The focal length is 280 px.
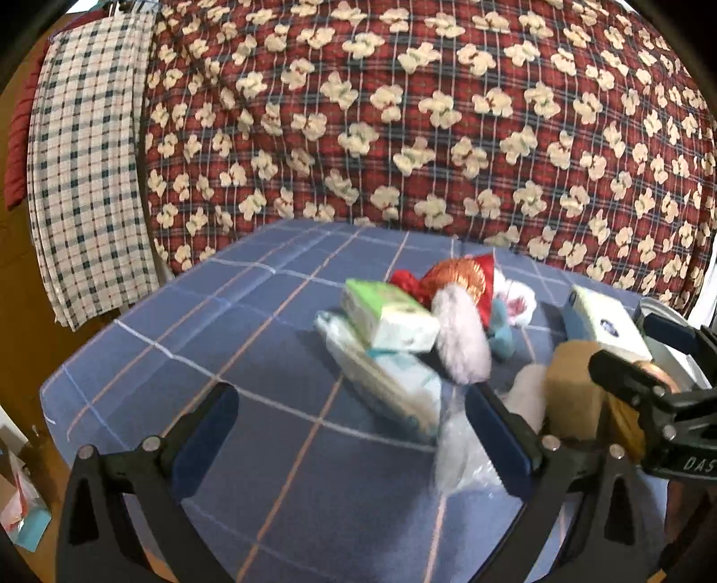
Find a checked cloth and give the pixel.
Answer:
(85, 171)

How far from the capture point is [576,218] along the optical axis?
0.40 meters

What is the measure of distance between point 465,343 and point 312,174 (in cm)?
49.0

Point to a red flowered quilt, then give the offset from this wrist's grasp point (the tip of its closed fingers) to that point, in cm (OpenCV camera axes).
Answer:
[403,112], offset (9.5, -38.2, 26.4)

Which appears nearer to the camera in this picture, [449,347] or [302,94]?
[449,347]

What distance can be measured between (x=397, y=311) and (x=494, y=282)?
14.2 centimetres

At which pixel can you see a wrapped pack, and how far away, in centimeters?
[386,381], 15.4 centimeters

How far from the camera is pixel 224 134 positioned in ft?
1.75

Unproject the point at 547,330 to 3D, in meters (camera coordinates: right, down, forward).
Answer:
(0.239, 0.029, 0.271)

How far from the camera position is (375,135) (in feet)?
1.44

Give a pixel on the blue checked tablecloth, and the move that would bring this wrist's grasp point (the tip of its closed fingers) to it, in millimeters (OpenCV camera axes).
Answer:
(179, 332), offset (-170, -9, 104)

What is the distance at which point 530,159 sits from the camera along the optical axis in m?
0.37

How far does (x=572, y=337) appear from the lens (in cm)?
24.2

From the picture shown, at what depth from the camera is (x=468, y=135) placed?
38.6 cm

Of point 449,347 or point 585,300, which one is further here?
point 585,300

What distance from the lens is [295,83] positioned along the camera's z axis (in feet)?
1.33

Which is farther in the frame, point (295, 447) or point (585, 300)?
point (585, 300)

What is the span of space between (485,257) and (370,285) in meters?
0.14

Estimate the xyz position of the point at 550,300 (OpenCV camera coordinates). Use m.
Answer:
(0.307, -0.010, 0.341)

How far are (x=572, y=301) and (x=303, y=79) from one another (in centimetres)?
59.5

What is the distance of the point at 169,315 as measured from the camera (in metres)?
0.26
